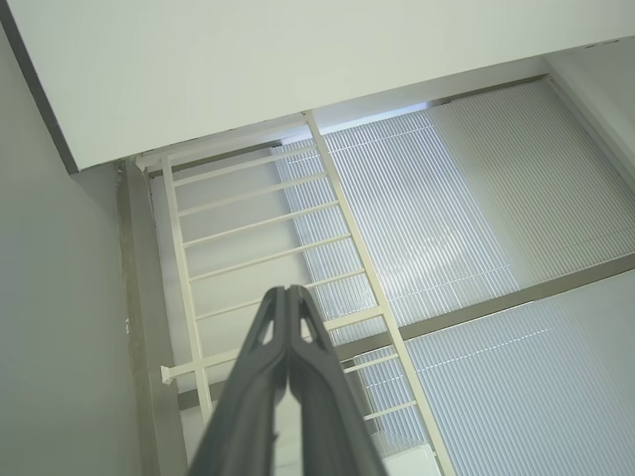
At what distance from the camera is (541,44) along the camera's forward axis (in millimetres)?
1072

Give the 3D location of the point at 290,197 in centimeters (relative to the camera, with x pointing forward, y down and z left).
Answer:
(147.8, -16.7, 11.6)

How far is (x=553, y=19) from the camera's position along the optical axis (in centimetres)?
103.5

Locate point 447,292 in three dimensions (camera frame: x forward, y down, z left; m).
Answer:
(1.339, 0.204, -0.479)

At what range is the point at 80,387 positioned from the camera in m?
0.897

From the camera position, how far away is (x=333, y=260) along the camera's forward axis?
4.509 feet

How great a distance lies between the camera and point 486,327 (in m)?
1.295

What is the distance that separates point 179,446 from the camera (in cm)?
115.3

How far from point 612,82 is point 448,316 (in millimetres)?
1200

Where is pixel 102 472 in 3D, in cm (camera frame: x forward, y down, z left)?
(87.6, 61.8, 56.5)

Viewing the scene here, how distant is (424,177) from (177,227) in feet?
3.437

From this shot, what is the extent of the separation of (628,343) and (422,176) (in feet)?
3.052

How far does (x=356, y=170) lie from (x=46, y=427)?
4.286 feet

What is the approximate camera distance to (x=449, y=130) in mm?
1556

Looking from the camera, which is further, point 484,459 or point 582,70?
point 582,70

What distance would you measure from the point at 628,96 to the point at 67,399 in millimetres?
2187

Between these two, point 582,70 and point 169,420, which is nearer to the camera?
point 169,420

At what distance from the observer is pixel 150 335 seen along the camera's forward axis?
4.030 feet

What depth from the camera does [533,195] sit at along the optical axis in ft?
4.739

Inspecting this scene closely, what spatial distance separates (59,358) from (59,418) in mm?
143
